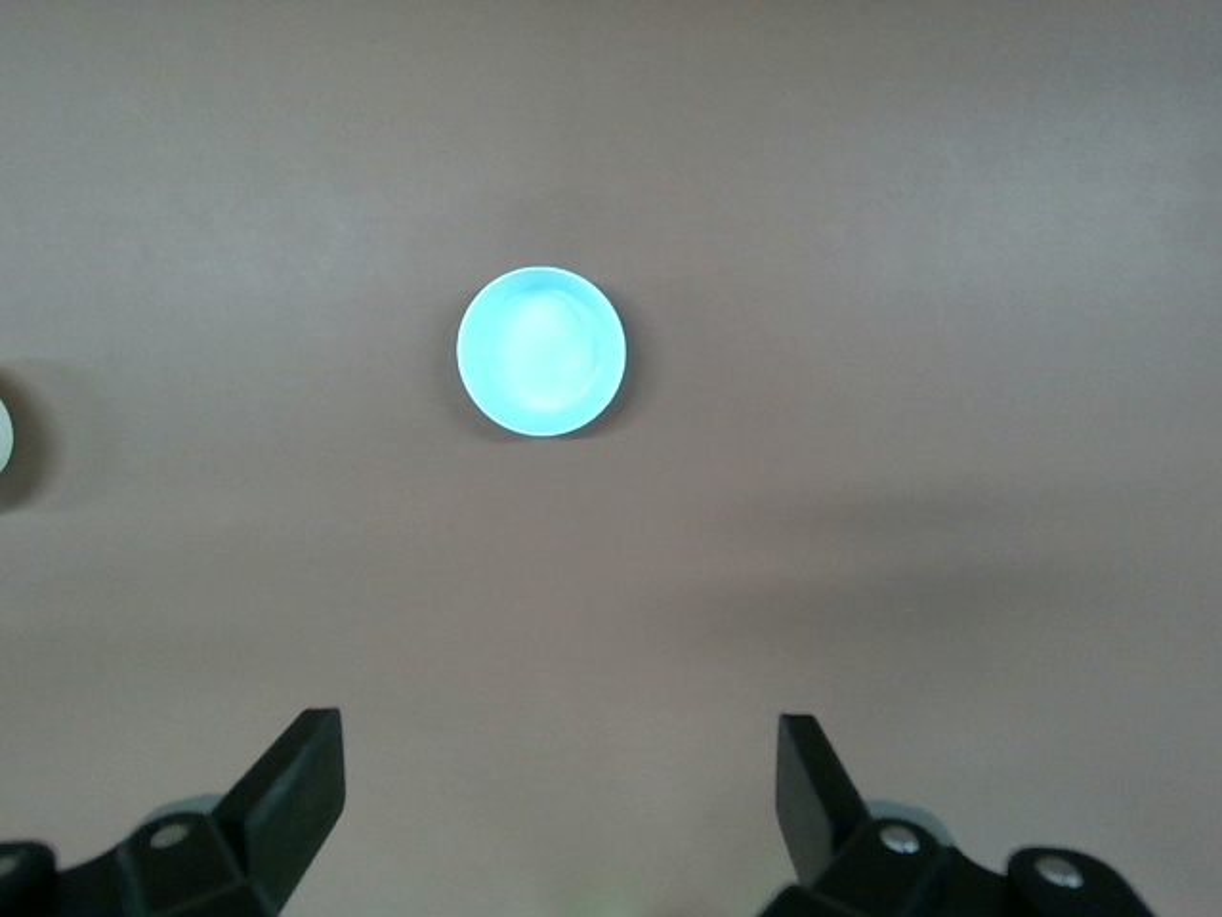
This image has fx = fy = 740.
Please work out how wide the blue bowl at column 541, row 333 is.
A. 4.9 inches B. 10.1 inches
A. 4.9 inches
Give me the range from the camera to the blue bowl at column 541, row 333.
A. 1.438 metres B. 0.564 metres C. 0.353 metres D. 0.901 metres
B. 0.564 metres
